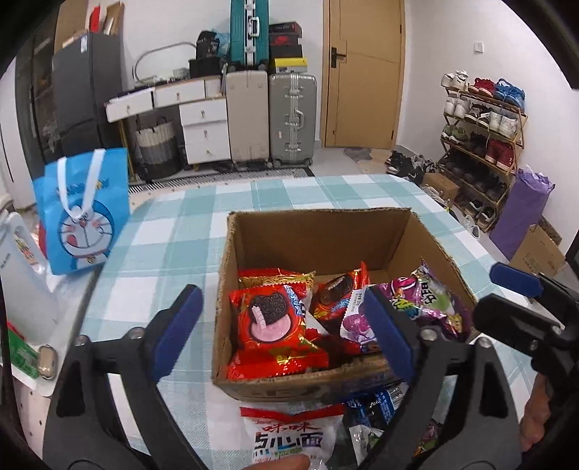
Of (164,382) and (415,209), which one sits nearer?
(164,382)

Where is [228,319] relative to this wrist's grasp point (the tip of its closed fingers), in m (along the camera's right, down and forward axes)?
(-0.043, 0.039, 0.030)

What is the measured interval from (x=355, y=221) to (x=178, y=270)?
11.02 inches

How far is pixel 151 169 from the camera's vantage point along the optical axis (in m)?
1.814

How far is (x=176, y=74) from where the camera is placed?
167.8cm

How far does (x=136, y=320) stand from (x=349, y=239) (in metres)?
0.318

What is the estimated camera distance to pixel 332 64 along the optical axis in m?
1.934

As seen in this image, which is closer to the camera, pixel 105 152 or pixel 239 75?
pixel 105 152

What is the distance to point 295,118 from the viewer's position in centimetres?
174.7

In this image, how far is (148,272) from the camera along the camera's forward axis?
322 millimetres

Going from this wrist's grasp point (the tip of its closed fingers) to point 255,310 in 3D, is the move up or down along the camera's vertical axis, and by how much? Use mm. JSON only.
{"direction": "down", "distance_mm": 34}

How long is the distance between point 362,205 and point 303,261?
25.0cm

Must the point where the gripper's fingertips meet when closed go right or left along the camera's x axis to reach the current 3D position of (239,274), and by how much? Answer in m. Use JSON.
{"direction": "left", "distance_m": 0.049}

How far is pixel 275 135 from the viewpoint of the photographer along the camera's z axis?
71.93 inches

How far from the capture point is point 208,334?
0.811 ft

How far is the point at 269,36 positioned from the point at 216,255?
2023 millimetres

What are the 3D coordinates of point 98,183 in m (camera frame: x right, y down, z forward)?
(-0.435, -0.103, 0.385)

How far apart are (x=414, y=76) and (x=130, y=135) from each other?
11.048 feet

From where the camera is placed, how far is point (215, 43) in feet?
4.649

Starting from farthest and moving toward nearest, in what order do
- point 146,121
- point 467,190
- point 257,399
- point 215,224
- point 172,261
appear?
1. point 146,121
2. point 467,190
3. point 215,224
4. point 172,261
5. point 257,399

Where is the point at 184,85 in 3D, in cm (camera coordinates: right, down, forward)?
(-80.7, -115.4, 141.9)

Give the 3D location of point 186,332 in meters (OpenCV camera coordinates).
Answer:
(-0.042, 0.046, 0.081)

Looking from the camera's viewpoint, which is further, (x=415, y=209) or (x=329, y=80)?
(x=329, y=80)

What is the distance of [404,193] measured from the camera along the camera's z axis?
0.522 meters

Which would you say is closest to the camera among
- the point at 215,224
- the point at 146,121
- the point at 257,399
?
the point at 257,399

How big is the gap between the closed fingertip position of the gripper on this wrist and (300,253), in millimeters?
152

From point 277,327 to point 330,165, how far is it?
2059 millimetres
